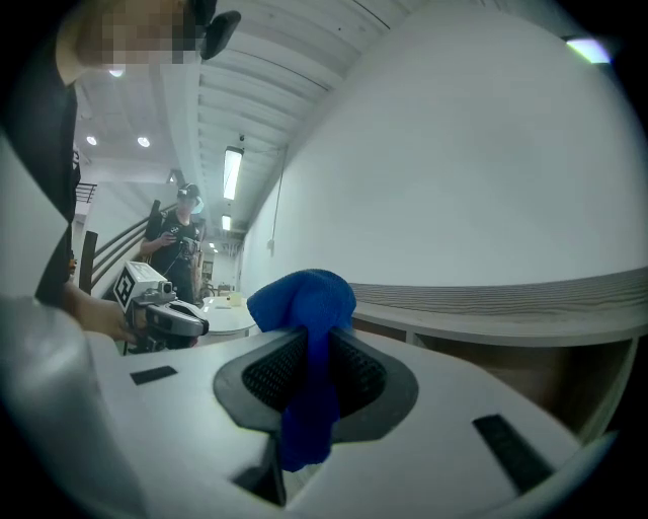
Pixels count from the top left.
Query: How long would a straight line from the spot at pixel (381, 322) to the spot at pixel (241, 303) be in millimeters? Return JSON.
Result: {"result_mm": 1340}
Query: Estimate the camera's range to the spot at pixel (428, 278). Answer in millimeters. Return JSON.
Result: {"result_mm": 299}
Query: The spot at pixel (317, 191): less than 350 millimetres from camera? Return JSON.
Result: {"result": false}
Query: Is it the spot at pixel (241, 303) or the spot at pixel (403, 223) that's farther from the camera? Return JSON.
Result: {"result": "spot at pixel (241, 303)"}
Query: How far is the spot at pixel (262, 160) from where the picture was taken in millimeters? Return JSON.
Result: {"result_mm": 1946}
